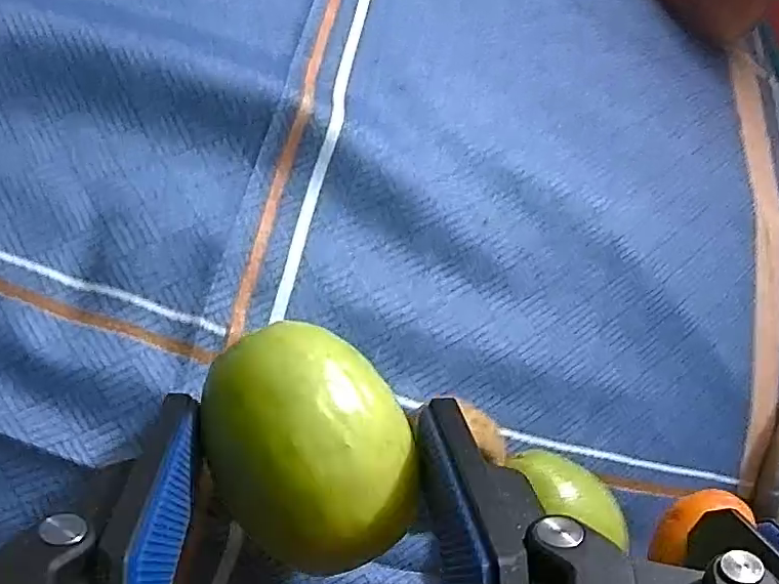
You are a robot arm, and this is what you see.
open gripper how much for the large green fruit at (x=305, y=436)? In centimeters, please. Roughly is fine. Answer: The width of the large green fruit at (x=305, y=436) is 4 cm.
